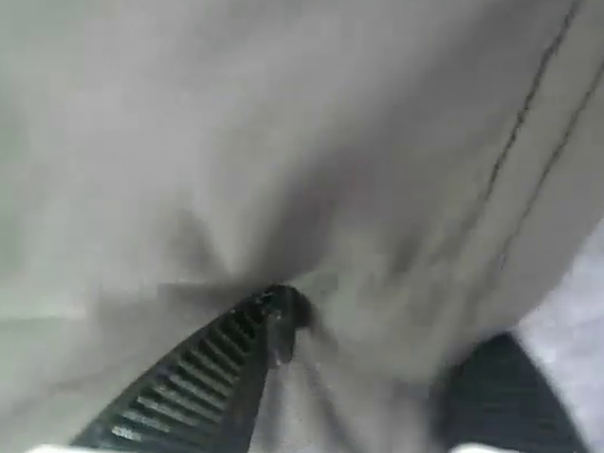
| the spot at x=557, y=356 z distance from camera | 125 mm |
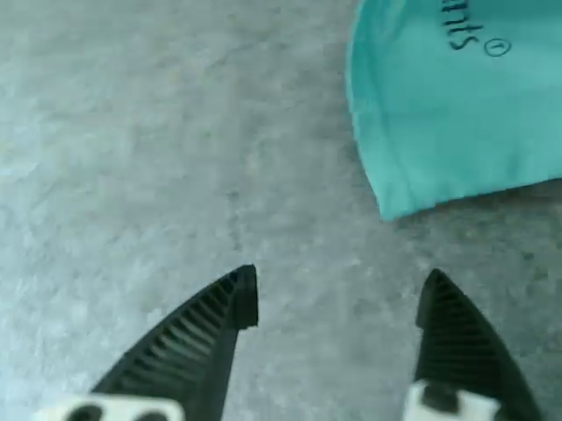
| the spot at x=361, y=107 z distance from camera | 219 mm |
